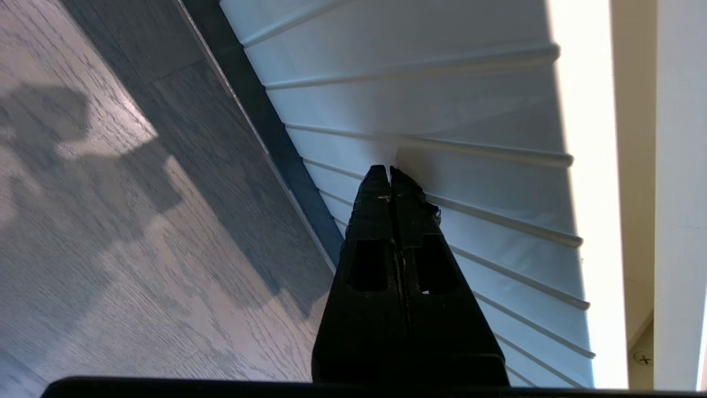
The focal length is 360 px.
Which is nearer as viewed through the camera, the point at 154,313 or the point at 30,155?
the point at 30,155

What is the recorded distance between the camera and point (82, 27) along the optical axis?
35.0 centimetres

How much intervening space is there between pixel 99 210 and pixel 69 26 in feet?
0.621

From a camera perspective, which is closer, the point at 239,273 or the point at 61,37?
the point at 61,37

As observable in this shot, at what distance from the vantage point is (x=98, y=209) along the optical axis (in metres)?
0.395

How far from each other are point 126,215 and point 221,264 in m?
0.132

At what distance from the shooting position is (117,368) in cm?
44.7

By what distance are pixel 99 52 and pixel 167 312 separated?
0.316 m

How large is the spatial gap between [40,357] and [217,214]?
0.243m

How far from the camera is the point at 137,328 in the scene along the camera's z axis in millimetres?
448

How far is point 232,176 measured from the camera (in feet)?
1.525

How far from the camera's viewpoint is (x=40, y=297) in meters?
0.386

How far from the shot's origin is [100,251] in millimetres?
406

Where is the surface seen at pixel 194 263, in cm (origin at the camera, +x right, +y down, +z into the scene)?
(-21.1, 8.2, 46.5)

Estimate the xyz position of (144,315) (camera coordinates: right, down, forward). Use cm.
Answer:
(-26.6, 14.6, 44.9)

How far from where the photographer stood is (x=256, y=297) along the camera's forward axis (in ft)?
1.725
